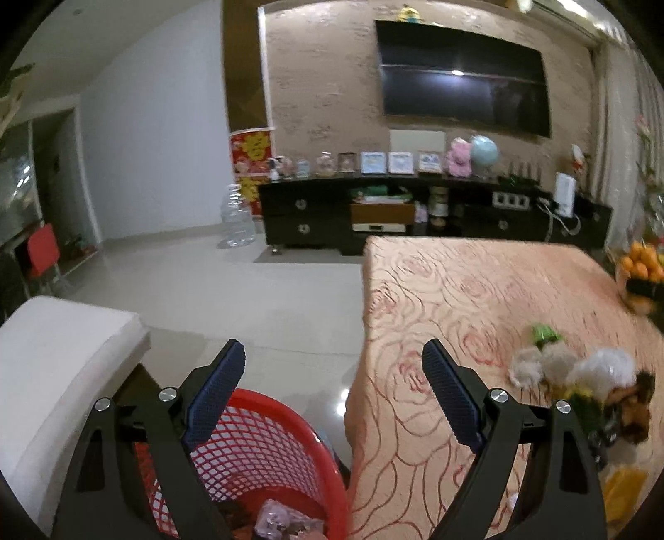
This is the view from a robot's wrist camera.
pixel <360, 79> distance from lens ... 51.0 inches
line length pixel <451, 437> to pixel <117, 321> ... 21.0 inches
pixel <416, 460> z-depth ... 6.9 inches
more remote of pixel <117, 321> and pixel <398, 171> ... pixel <398, 171>
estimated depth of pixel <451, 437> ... 7.4 inches
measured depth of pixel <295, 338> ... 36.1 inches
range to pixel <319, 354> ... 33.0 inches
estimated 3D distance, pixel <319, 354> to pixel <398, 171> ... 38.8 inches
